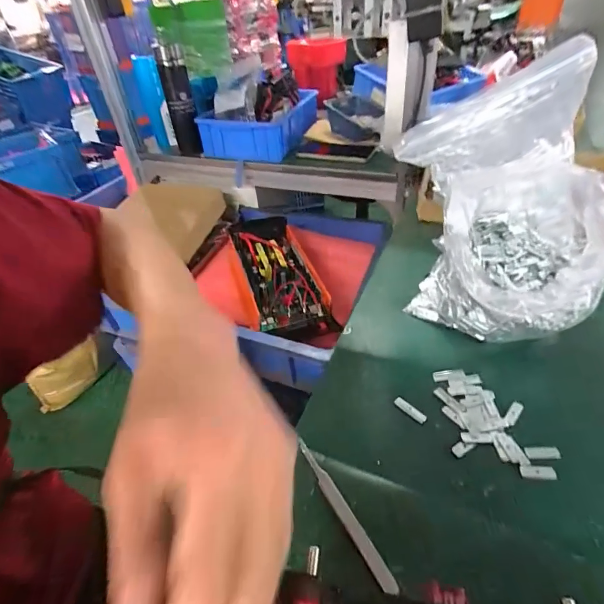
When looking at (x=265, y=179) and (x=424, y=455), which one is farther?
(x=265, y=179)

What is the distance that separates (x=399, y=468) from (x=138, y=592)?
22.8 centimetres

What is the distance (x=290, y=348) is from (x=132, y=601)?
18.54 inches

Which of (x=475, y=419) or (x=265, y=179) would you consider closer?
(x=475, y=419)

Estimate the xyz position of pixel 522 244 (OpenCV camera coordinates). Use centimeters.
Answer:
(22.6, -6.0, 38.8)

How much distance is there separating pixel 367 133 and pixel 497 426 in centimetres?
68.3

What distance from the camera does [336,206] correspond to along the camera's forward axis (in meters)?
0.97

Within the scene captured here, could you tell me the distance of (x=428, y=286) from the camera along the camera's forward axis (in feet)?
1.44

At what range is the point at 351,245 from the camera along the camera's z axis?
2.866 feet

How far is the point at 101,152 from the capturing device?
7.509ft

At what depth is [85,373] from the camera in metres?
1.21

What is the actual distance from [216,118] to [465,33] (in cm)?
216.1

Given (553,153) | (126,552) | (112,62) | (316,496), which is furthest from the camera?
(112,62)

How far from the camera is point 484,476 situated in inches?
12.06

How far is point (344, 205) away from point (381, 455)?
0.73 m

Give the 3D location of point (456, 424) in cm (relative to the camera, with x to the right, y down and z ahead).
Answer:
(13.7, 10.8, 33.7)

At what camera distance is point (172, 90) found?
0.79 meters

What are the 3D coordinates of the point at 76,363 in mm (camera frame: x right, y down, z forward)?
(-705, 192, 1166)

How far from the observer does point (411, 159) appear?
16.98 inches

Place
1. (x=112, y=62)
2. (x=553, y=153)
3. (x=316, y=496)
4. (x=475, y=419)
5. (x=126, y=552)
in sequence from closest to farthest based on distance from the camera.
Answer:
(x=126, y=552), (x=316, y=496), (x=475, y=419), (x=553, y=153), (x=112, y=62)

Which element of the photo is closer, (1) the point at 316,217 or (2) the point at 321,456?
(2) the point at 321,456

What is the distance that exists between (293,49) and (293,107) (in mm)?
308

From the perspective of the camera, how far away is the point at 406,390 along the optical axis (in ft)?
1.21
